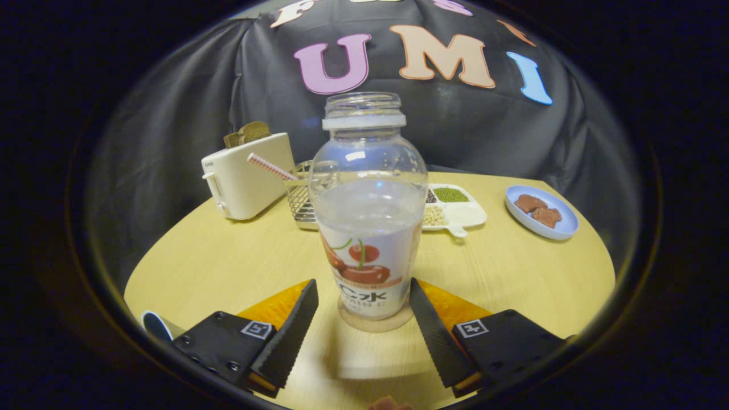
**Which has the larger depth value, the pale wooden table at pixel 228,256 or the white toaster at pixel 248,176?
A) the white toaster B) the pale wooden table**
A) the white toaster

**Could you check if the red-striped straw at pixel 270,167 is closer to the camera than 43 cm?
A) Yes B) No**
A) Yes

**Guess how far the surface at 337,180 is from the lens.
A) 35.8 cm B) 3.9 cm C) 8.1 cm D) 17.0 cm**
C) 8.1 cm

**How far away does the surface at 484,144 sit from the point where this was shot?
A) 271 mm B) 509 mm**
B) 509 mm

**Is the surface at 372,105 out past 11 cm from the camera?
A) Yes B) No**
B) No

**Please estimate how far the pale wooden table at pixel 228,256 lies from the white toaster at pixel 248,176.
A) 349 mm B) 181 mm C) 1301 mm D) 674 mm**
B) 181 mm

